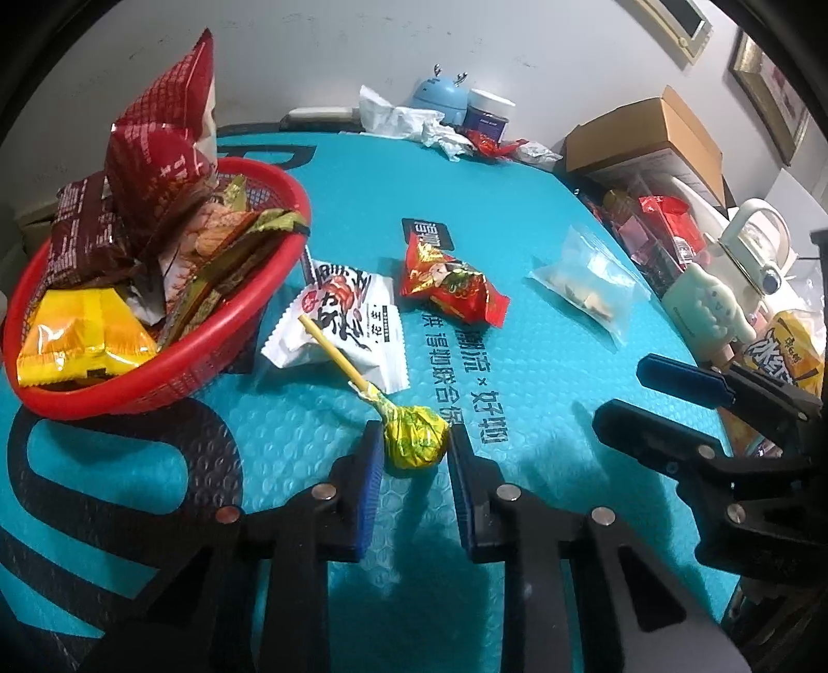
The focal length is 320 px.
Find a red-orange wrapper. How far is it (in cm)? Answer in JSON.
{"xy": [453, 283], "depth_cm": 17.3}
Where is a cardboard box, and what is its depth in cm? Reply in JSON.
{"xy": [602, 141], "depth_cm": 36.2}
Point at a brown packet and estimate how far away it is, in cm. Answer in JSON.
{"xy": [237, 260], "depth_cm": 10.9}
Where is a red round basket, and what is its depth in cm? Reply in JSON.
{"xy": [182, 367], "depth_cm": 7.4}
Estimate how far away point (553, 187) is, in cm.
38.3
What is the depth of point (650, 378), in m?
0.135
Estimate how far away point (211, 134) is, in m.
0.096
